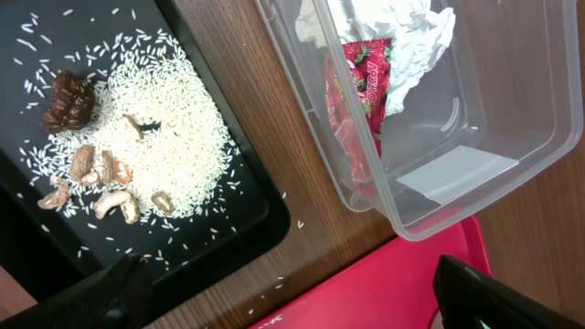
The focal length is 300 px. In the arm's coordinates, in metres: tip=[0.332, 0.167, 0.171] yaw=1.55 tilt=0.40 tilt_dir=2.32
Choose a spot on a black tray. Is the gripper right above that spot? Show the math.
Black tray: pixel (257, 210)
Going straight down, the gripper lands at: (234, 167)
Error right in the image ≈ 0.021 m
Error up in the image ≈ -0.043 m
Image right, in the arm's axes = (cos(yaw), sin(yaw)) = (cos(1.55), sin(1.55)) = (0.021, 1.000)
Image up, in the arm's axes = (-sin(yaw), cos(yaw)) = (-1.000, 0.021)
Move = error right · image right + error up · image up = 0.021 · (0.021, 1.000) + (-0.043) · (-1.000, 0.021) = (0.043, 0.020) m
New position = tip + move = (0.332, 0.167) + (0.043, 0.020) = (0.375, 0.187) m
Distance to move = √(0.043² + 0.020²) = 0.047 m
Lined up (within 0.02 m)? 0.047 ≥ 0.02, so no
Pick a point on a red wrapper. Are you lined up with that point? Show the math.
Red wrapper: pixel (366, 53)
Going straight down, the gripper lands at: (234, 167)
Error right in the image ≈ 0.111 m
Error up in the image ≈ 0.100 m
Image right, in the arm's axes = (cos(yaw), sin(yaw)) = (cos(1.55), sin(1.55)) = (0.021, 1.000)
Image up, in the arm's axes = (-sin(yaw), cos(yaw)) = (-1.000, 0.021)
Move = error right · image right + error up · image up = 0.111 · (0.021, 1.000) + 0.100 · (-1.000, 0.021) = (-0.098, 0.113) m
New position = tip + move = (0.332, 0.167) + (-0.098, 0.113) = (0.234, 0.280) m
Distance to move = √((-0.098)² + 0.113²) = 0.150 m
Lined up (within 0.02 m)? 0.150 ≥ 0.02, so no
